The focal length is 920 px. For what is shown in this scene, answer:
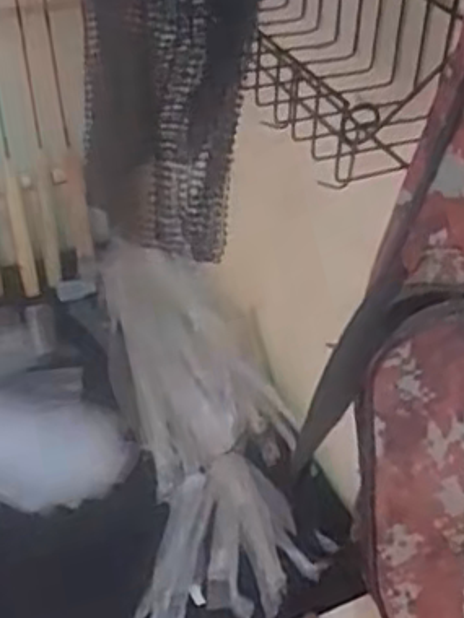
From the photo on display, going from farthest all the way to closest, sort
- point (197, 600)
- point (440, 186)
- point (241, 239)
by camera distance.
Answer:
point (241, 239)
point (197, 600)
point (440, 186)

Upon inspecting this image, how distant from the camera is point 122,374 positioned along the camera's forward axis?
3.351 ft

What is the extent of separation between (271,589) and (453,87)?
0.533 metres

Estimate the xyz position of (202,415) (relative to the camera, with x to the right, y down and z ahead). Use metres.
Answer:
(-0.029, 0.106, 0.924)

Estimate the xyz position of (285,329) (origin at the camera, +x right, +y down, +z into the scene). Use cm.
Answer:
(5.9, 2.2, 100.7)

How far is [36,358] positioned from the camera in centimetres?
102.8

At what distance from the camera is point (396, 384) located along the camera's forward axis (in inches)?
16.53

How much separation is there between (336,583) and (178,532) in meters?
0.147

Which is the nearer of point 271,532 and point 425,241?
point 425,241

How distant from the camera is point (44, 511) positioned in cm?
89.7

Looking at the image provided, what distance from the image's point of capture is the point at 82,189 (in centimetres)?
111.1

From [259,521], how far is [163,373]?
208 mm

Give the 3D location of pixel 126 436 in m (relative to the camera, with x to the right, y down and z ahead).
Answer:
(-0.108, 0.131, 0.960)

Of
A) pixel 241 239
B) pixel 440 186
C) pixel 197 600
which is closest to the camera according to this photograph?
pixel 440 186

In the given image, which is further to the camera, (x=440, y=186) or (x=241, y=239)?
(x=241, y=239)

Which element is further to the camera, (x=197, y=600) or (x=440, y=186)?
(x=197, y=600)

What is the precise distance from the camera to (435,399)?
418 millimetres

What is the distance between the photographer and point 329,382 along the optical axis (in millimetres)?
478

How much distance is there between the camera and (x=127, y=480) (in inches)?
35.49

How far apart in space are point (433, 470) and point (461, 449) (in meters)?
0.021

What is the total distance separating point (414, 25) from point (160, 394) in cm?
48.9

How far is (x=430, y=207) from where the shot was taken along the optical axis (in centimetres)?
41.3
